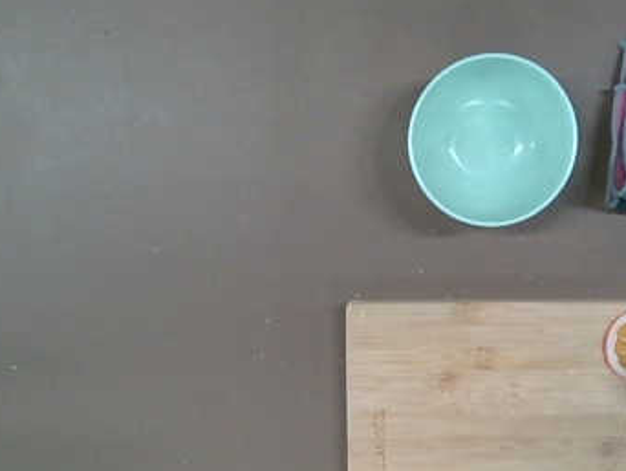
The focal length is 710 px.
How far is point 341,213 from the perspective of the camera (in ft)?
1.863

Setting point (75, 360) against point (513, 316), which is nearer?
point (513, 316)

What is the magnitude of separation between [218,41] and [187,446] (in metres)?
0.328

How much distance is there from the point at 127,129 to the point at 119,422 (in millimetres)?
241

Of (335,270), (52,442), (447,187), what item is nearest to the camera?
(447,187)

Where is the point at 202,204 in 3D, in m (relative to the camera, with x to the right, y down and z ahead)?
(-0.087, -0.023, 0.581)

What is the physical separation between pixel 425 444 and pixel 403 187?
20.7 cm

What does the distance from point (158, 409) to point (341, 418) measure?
15.4 cm

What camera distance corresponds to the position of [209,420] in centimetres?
59.3

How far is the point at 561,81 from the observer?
1.773 ft

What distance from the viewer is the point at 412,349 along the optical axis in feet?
1.818

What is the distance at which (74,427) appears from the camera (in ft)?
1.991

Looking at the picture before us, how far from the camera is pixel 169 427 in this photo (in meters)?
0.597

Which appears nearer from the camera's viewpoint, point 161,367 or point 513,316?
point 513,316

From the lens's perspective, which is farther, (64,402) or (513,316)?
(64,402)

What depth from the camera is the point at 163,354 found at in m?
0.593

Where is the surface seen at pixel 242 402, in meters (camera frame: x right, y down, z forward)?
(-0.058, 0.139, 0.588)

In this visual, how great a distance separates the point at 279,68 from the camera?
0.566m

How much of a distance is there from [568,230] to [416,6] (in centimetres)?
20.8

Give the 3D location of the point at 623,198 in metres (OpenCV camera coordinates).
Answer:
(0.228, -0.027, 0.505)

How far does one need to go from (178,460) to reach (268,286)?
169mm

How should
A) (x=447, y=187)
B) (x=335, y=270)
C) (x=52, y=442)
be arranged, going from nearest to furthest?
(x=447, y=187), (x=335, y=270), (x=52, y=442)

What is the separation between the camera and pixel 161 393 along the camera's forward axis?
596 mm
